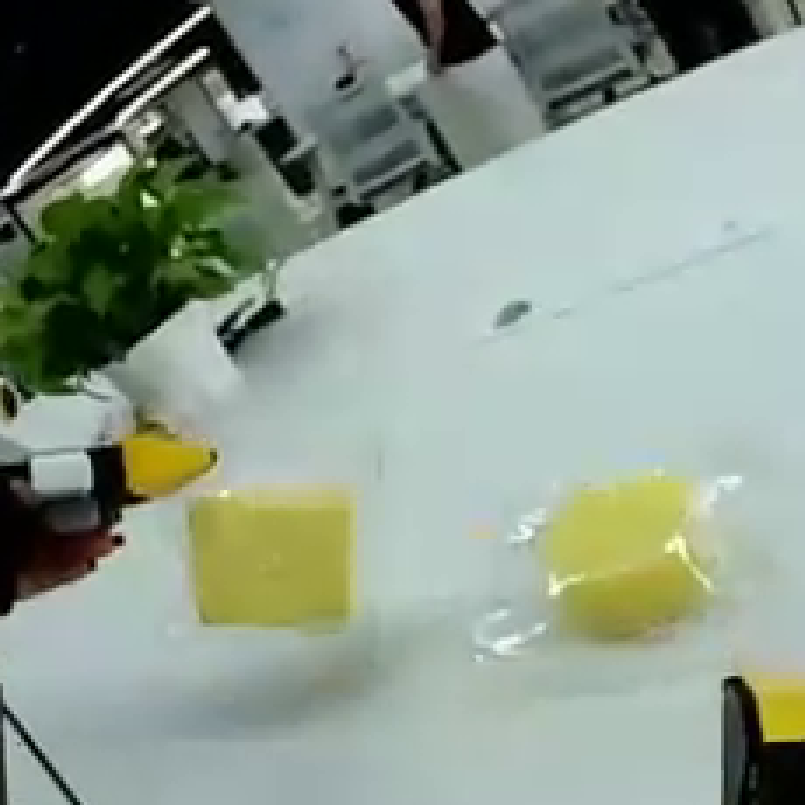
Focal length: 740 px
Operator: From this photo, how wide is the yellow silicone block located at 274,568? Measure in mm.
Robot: 86 mm
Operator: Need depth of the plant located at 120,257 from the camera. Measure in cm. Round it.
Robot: 83 cm
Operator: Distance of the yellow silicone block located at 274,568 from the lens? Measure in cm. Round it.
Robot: 38 cm
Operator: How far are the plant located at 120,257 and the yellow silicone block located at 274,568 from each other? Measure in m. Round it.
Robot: 0.56 m
